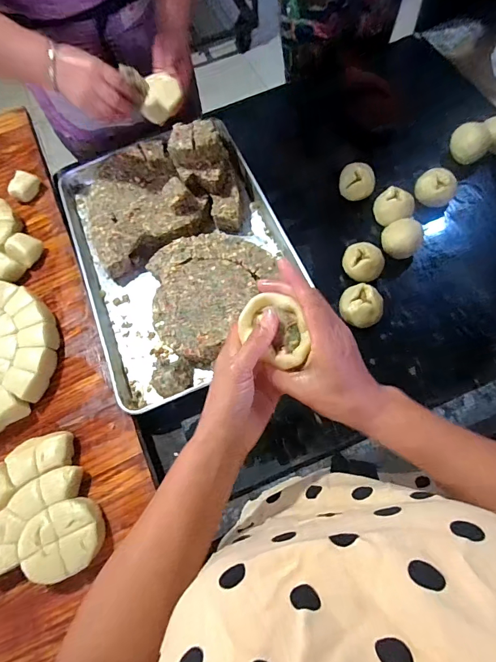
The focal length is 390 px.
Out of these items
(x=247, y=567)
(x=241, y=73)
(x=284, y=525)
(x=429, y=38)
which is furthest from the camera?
(x=241, y=73)

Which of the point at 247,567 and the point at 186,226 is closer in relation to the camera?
the point at 247,567

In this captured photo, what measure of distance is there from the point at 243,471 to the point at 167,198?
1.791 ft

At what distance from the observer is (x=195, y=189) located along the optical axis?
79.4 cm

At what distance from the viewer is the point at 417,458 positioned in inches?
13.33

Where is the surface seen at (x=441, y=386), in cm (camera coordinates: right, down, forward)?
(33.8, 9.6, 67.3)

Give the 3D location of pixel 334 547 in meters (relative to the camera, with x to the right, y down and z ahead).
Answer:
(0.057, 0.143, 0.254)

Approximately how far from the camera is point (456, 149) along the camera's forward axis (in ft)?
2.666

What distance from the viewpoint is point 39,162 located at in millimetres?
907

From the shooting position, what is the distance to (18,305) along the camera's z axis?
2.355ft

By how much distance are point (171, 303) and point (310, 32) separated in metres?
0.885

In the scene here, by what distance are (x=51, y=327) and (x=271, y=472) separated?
0.478 meters

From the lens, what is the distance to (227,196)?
0.822m

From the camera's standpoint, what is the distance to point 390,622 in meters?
0.218

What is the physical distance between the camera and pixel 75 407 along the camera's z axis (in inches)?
26.99

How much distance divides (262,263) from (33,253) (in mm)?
474

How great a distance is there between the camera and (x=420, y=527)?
25.6cm

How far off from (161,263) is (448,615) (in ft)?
2.211

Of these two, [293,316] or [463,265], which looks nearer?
[293,316]

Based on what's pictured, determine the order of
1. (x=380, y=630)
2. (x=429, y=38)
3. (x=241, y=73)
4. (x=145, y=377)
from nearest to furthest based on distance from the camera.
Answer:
(x=380, y=630), (x=145, y=377), (x=429, y=38), (x=241, y=73)

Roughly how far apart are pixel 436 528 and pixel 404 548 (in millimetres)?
31

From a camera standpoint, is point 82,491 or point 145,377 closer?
point 82,491

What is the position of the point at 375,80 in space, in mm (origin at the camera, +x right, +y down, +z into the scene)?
(312, -610, 940)
